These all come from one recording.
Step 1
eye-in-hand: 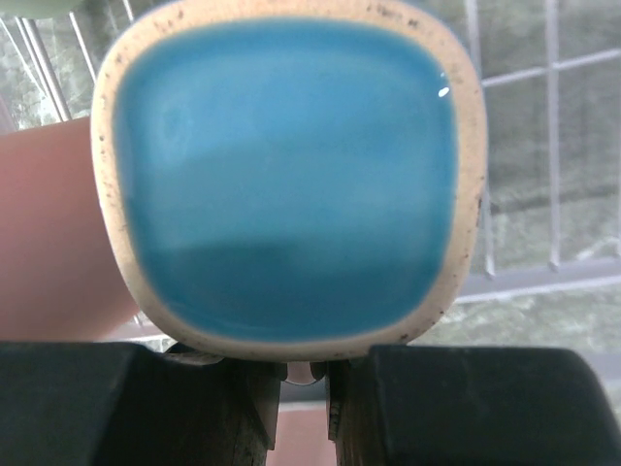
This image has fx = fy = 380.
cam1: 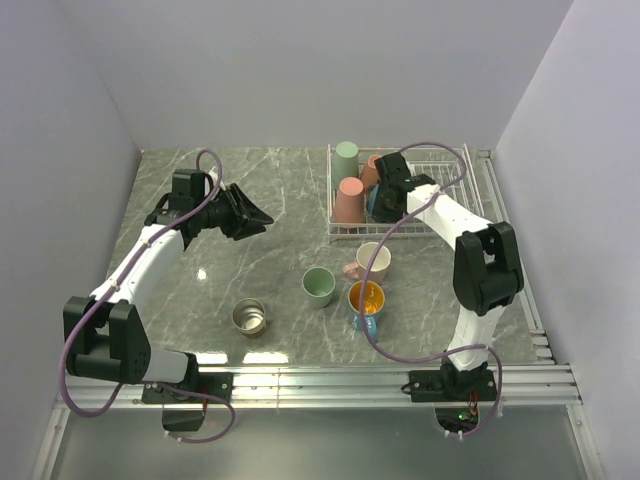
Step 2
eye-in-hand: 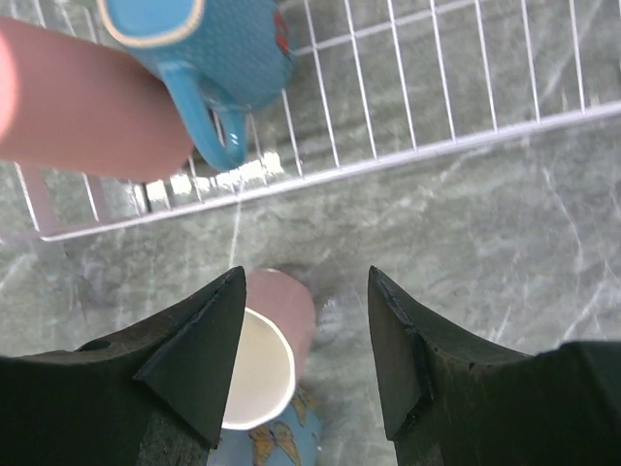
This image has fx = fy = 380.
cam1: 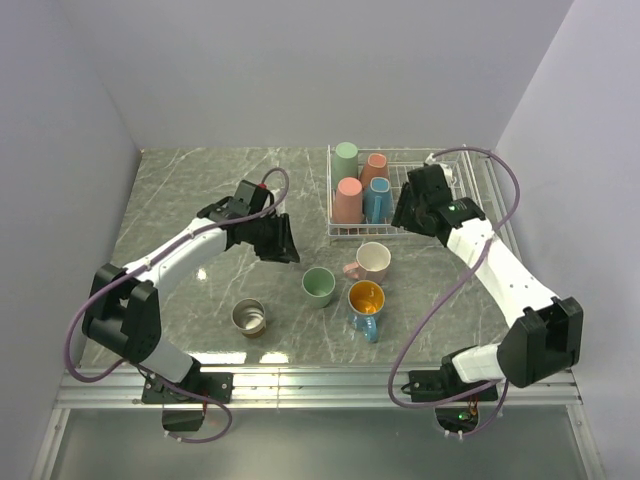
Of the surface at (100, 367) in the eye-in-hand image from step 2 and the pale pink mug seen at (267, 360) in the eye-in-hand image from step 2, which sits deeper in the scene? The pale pink mug seen at (267, 360) in the eye-in-hand image from step 2
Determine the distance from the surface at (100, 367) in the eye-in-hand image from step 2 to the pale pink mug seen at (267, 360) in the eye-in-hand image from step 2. About 23.4 centimeters
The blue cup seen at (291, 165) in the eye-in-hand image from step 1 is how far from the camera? About 6.3 centimeters
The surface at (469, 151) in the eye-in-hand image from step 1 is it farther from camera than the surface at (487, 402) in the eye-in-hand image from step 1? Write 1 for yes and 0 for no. 1
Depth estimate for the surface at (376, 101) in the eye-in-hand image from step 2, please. About 29.5 centimeters
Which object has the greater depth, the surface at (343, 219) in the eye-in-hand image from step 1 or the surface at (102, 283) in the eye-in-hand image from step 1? The surface at (102, 283) in the eye-in-hand image from step 1
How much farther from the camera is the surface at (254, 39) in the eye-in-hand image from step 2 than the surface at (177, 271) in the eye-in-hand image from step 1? 13.0 centimeters
